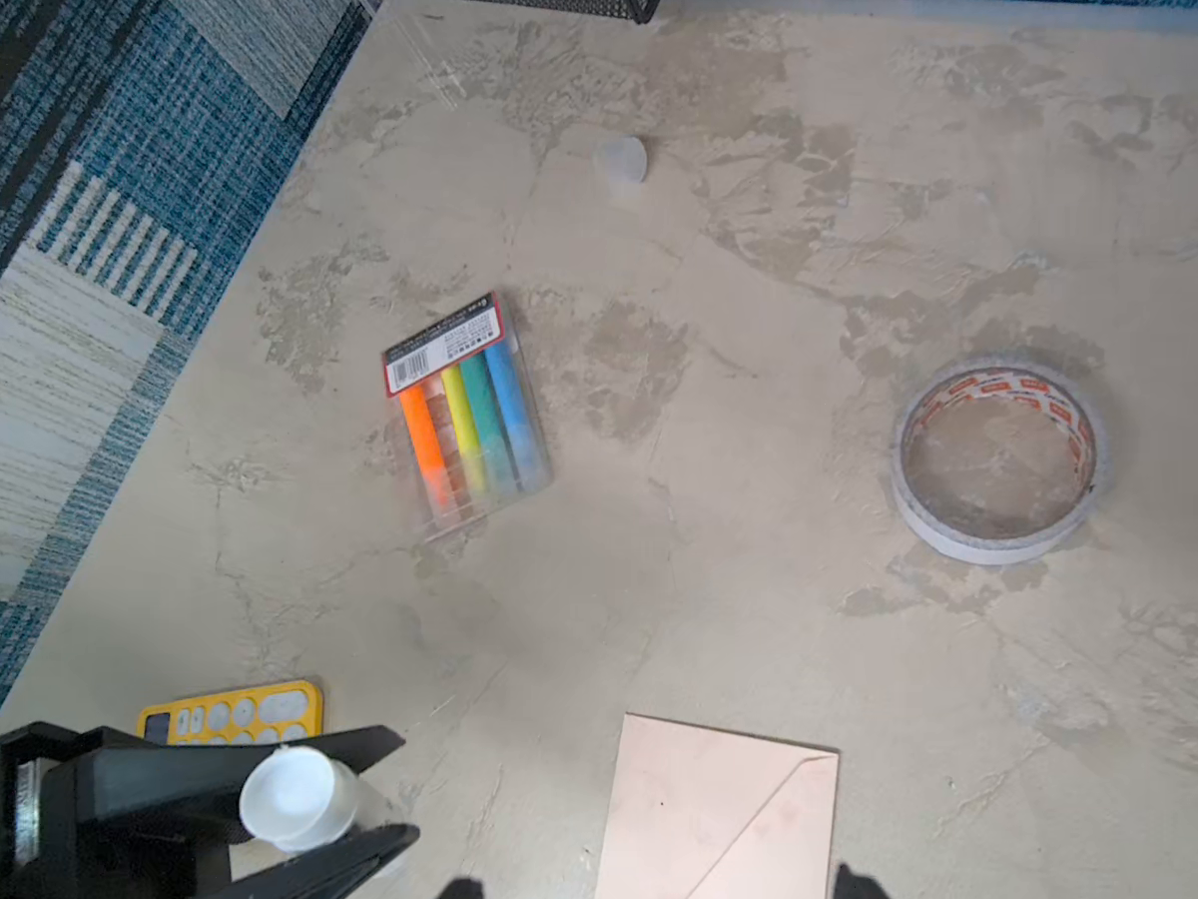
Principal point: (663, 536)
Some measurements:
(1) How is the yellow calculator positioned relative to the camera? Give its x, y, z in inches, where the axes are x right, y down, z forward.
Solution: [-9.7, 4.0, 16.6]
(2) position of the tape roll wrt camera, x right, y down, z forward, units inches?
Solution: [6.7, -2.8, 12.9]
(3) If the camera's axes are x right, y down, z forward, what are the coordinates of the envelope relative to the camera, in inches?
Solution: [1.0, 5.8, 12.8]
